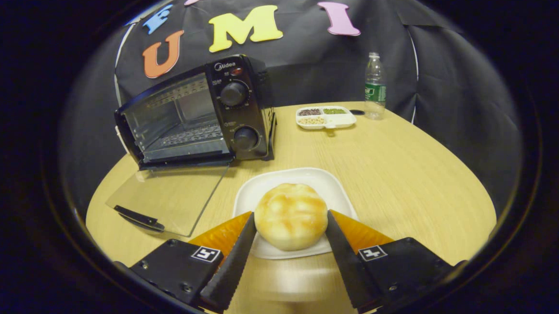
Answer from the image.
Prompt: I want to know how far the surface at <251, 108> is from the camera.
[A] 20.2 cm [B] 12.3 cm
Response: [A]

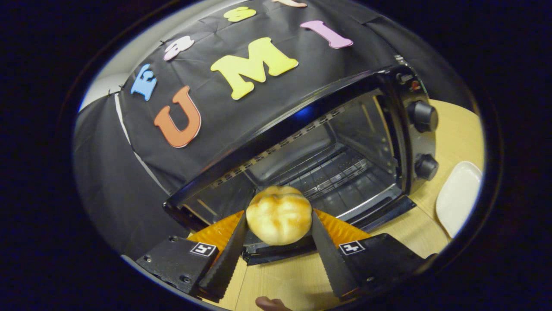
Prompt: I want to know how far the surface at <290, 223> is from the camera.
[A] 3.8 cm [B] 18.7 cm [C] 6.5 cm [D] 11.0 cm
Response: [D]

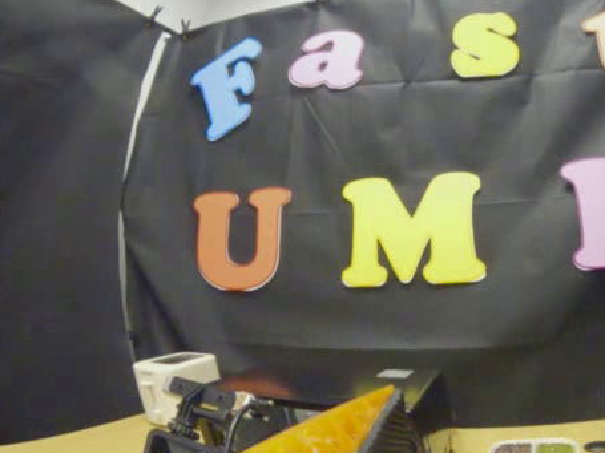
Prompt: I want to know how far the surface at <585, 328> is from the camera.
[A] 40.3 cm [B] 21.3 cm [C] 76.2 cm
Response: [C]

